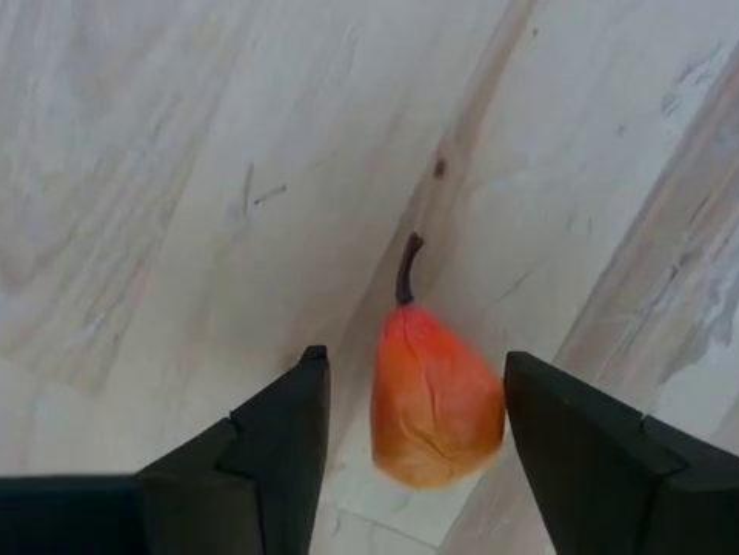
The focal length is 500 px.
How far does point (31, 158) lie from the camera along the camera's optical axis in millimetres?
108

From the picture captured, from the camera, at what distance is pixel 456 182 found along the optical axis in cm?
11.0

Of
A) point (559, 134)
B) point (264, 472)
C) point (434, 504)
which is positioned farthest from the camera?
point (434, 504)

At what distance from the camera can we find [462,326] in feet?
0.38

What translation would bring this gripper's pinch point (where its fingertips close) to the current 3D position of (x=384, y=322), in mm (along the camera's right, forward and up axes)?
(-7, 4, 10)

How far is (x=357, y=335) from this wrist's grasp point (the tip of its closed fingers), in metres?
0.02

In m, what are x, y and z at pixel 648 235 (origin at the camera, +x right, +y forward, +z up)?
(0.063, 0.112, 0.010)

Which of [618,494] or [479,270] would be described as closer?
[618,494]

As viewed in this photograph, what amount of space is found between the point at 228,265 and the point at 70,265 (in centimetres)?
3.7

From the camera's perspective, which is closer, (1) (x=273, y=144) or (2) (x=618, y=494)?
(2) (x=618, y=494)

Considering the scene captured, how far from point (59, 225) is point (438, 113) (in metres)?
0.09

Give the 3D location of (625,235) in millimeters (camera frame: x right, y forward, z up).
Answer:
(58, 112, 10)

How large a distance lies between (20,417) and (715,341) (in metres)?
0.17

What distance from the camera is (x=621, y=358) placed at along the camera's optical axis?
0.12m

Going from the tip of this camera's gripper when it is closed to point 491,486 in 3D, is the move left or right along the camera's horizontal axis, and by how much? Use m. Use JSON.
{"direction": "right", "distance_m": 0.021}

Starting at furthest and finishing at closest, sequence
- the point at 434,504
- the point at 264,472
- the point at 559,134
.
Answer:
the point at 434,504 → the point at 559,134 → the point at 264,472

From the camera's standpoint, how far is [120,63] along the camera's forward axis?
104mm

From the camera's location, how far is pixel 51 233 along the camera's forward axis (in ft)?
0.37

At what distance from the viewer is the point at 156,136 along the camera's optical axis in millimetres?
107

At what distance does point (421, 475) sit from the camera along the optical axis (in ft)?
0.34

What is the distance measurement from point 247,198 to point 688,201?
0.10 meters

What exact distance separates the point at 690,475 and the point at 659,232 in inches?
2.76

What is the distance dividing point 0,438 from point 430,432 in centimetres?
10.7

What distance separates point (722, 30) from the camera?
4.05 inches

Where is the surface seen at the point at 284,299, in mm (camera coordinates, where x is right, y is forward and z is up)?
(-20, 115, -5)

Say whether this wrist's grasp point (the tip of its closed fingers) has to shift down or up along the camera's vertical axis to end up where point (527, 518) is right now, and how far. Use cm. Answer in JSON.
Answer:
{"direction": "down", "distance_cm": 4.3}

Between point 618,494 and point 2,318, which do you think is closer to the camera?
point 618,494
